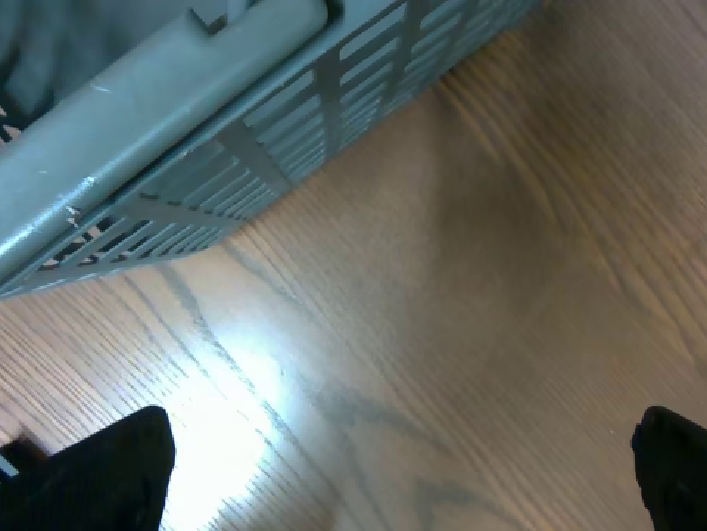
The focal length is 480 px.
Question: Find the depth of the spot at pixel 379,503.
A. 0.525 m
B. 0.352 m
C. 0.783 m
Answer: B. 0.352 m

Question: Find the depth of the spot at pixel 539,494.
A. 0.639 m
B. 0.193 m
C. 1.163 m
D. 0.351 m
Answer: D. 0.351 m

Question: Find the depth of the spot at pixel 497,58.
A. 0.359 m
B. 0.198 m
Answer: A. 0.359 m

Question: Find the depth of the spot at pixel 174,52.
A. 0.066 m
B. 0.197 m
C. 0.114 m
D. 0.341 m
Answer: C. 0.114 m

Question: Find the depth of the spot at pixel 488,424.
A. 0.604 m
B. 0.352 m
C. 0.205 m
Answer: B. 0.352 m

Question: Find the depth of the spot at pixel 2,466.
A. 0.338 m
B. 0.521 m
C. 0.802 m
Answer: A. 0.338 m

